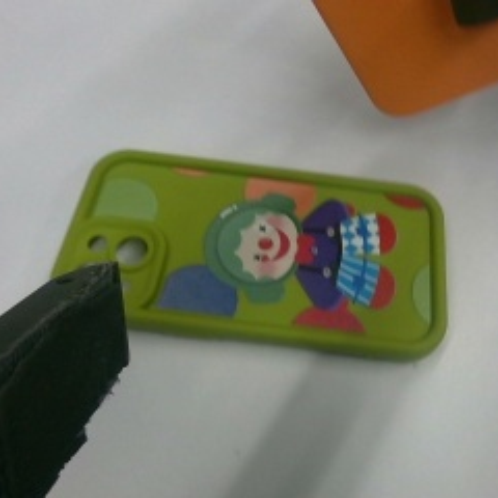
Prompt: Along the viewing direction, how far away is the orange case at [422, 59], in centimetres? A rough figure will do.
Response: approx. 17 cm

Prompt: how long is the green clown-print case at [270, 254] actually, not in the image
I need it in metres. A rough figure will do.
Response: approx. 0.15 m

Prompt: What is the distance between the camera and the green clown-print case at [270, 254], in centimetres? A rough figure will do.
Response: approx. 18 cm

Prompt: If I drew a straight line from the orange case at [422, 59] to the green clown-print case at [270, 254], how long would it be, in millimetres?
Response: approx. 94 mm

